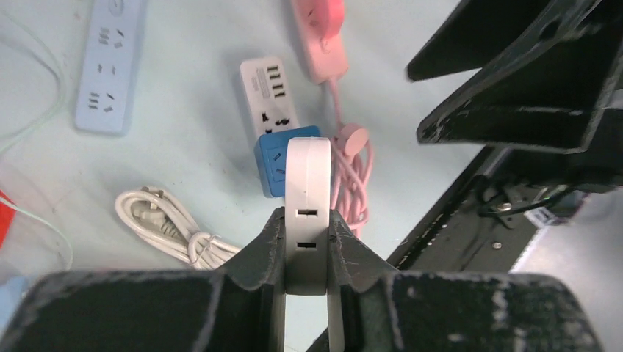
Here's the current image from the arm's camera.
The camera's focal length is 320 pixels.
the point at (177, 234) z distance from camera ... 331 mm
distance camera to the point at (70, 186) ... 332 mm
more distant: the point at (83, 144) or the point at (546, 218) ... the point at (546, 218)
